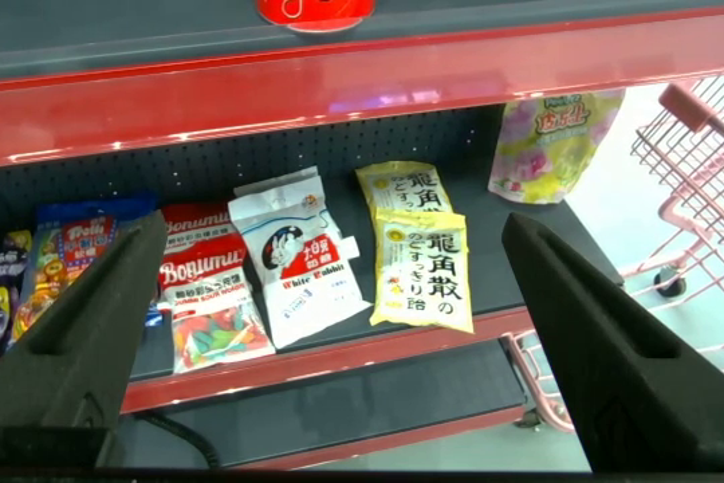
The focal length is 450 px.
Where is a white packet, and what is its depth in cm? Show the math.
Position in the image: (283, 222)
Edge pixels: (269, 191), (323, 328)
Span in pixels = √((323 - 269)² + (328 - 191)²) = 147 px
Real span ≈ 20.7 cm
Depth = focal length · real span / span in pixels = 450 · 20.7 / 147 = 63.4 cm
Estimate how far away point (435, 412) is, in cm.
90.7
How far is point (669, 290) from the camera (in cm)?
116.0
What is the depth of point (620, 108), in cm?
63.6
